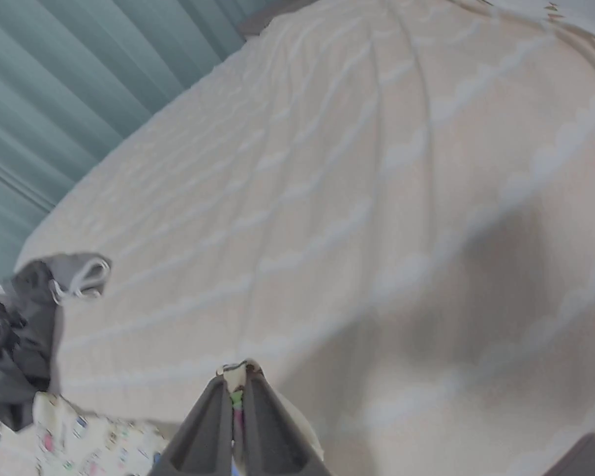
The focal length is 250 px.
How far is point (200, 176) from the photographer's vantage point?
0.411 meters

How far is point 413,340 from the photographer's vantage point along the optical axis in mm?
158

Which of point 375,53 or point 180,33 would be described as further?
point 180,33

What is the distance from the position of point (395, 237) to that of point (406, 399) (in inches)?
4.24

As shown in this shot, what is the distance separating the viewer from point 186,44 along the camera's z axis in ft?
2.921

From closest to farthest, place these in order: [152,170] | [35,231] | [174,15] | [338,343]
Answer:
[338,343], [152,170], [174,15], [35,231]

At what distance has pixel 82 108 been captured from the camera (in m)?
0.817

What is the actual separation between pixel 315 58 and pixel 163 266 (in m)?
0.372

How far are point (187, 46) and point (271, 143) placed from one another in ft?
3.272

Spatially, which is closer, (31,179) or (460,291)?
(460,291)

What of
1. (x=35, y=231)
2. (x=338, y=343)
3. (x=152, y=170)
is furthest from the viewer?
(x=35, y=231)

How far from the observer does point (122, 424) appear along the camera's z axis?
21.4cm

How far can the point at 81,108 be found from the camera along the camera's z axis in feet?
2.678

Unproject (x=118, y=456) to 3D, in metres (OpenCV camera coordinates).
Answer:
(-0.194, 0.266, 0.191)

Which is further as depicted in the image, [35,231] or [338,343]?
[35,231]

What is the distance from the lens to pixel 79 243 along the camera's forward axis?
516mm

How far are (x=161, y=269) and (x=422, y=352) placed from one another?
331 mm

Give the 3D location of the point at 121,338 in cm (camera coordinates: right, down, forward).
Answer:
(-24.5, 14.7, 29.0)

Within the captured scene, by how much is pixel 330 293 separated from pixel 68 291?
52.2 centimetres

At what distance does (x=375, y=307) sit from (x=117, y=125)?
1.333m

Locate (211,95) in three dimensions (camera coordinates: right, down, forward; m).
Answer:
(-0.217, -0.392, 0.610)

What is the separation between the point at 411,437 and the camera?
0.134 metres

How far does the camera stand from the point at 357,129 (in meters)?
0.244
